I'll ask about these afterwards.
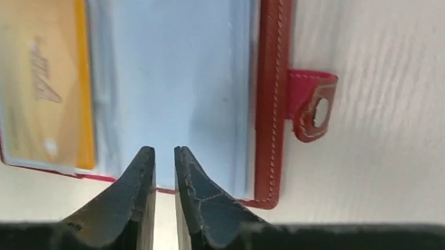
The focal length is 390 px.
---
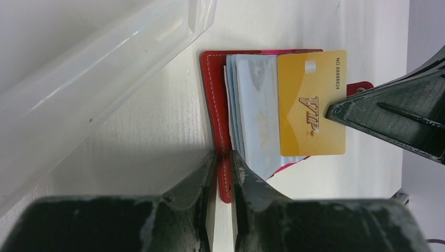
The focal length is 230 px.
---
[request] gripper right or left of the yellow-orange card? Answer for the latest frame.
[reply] left
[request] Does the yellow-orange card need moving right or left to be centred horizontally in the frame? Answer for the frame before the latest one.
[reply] right
